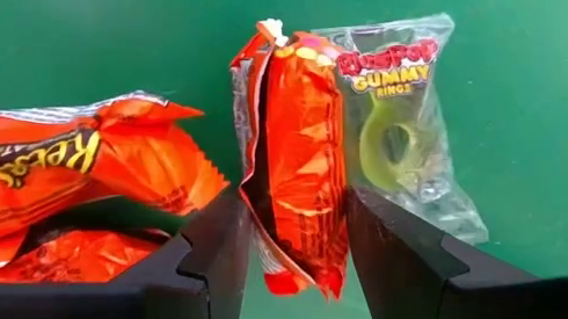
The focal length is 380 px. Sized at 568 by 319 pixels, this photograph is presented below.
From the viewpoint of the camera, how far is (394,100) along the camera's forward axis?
106 millimetres

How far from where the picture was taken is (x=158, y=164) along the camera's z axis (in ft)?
0.330

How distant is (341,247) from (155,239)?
56 millimetres

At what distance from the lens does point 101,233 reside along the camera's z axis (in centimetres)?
10.9

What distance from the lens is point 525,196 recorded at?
12.6 centimetres

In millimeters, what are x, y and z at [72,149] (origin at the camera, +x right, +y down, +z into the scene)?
(-53, -3, 93)

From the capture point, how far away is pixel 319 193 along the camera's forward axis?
0.100 metres

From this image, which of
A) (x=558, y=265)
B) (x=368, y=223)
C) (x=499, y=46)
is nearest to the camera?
(x=368, y=223)

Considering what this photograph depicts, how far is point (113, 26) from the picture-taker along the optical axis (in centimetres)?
10.1

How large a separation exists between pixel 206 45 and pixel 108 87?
0.031 metres

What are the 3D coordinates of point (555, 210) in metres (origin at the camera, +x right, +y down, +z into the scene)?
(0.090, 0.017, 0.128)

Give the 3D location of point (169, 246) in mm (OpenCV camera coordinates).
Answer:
(-21, 16, 70)

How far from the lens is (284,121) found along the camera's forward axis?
0.097m

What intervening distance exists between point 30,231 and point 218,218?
6.5cm

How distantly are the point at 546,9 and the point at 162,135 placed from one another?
0.117 meters

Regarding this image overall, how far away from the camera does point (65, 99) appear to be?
105mm

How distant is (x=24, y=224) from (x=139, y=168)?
0.037 meters

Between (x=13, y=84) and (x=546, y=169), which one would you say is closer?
(x=13, y=84)

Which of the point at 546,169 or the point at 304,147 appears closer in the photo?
the point at 304,147

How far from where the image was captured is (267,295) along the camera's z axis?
0.416 ft

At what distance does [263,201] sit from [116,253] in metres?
0.045

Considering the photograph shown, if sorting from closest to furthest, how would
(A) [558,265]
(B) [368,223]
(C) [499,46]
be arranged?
(B) [368,223], (C) [499,46], (A) [558,265]
